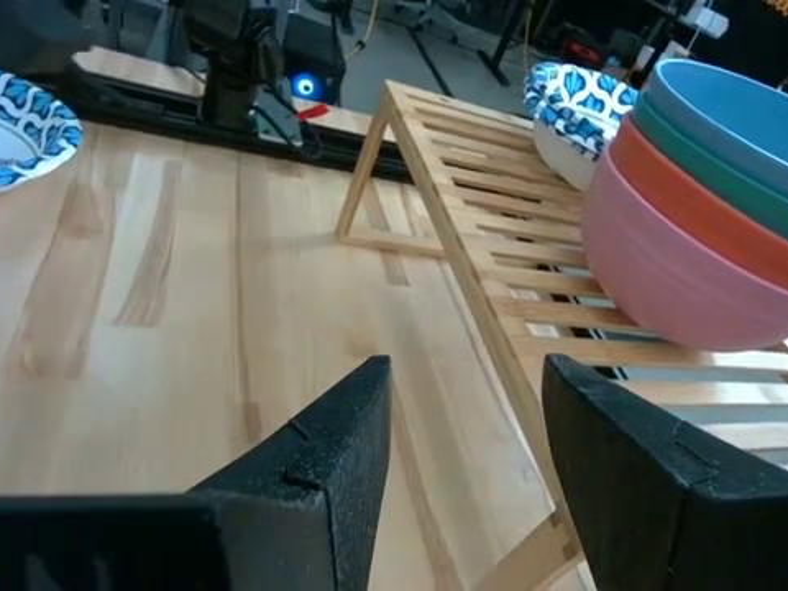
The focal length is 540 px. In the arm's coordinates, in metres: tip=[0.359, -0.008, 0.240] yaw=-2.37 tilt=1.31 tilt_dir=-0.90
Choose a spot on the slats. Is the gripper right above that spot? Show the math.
Slats: at (563, 312)
Spot straight below the gripper: below the image
Gap right in the image ≈ 0.093 m
Gap up in the image ≈ 0.155 m
Image right, in the arm's axes = (cos(yaw), sin(yaw)) = (cos(-2.37), sin(-2.37)) = (-0.717, -0.697)
Image up, in the arm's axes = (-sin(yaw), cos(yaw)) = (0.697, -0.717)
Move = gap right · image right + gap up · image up = 0.093 · (-0.717, -0.697) + 0.155 · (0.697, -0.717) = (0.041, -0.176) m
Goal = tip + move = (0.359, -0.008) + (0.041, -0.176) = (0.400, -0.184) m
Length of the move = √(0.041² + (-0.176)²) = 0.181 m
Lined up (within 0.02 m)? 0.181 ≥ 0.02, so no
